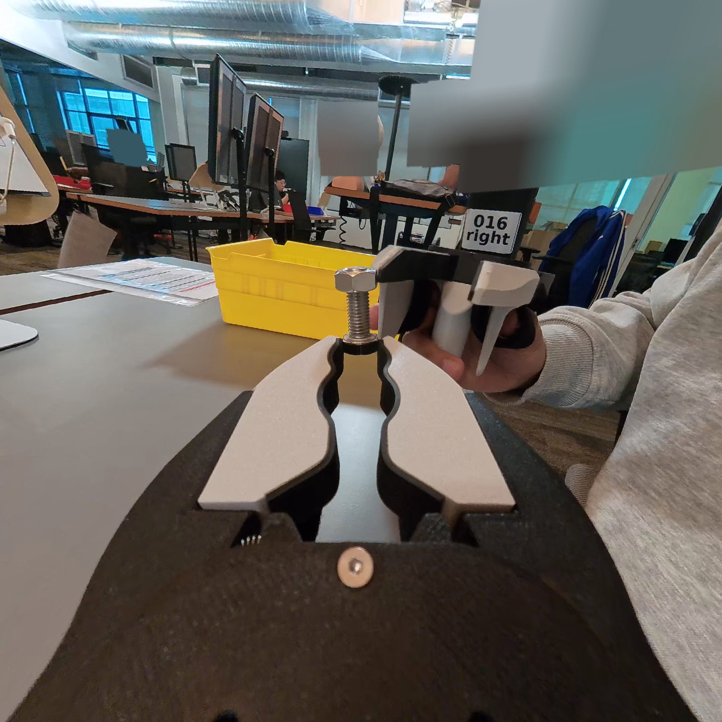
Input: Which is the more distant of the spot at [42, 538] and the upright bolt at pixel [356, 304]?
Output: the spot at [42, 538]
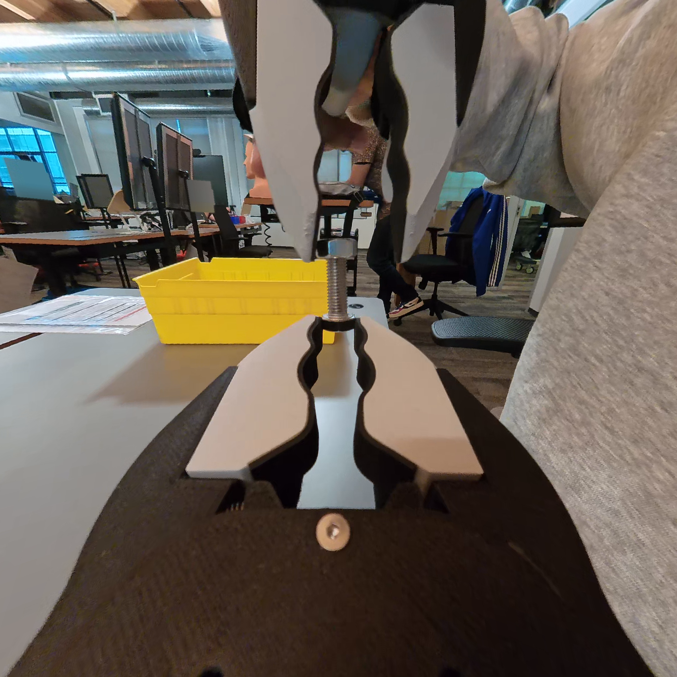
Input: Which is the more distant of the steel hex-head bolt at pixel [336, 285] and the grey table at pixel [73, 421]?
Output: the grey table
